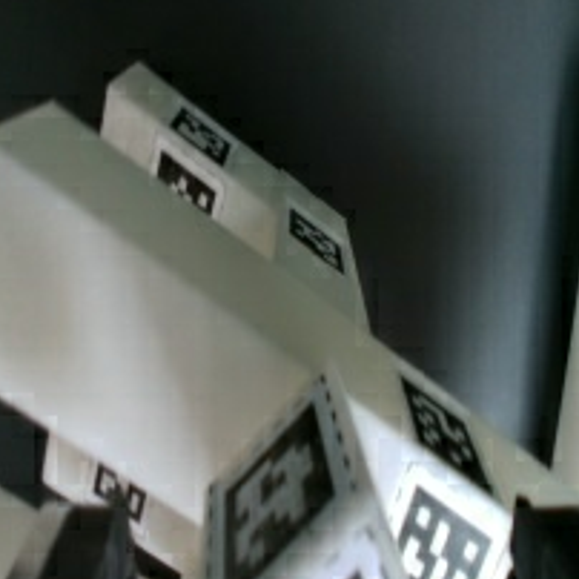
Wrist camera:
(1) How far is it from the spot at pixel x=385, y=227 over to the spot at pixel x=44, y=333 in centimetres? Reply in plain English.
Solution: The distance is about 13.4 centimeters.
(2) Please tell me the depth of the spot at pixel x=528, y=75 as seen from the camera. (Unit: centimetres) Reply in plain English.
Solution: Estimated at 18.0 centimeters.
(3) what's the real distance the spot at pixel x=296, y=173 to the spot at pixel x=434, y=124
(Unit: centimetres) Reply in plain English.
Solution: About 5.7 centimeters.
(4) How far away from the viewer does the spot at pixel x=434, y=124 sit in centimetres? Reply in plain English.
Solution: Somewhere near 18.4 centimeters.
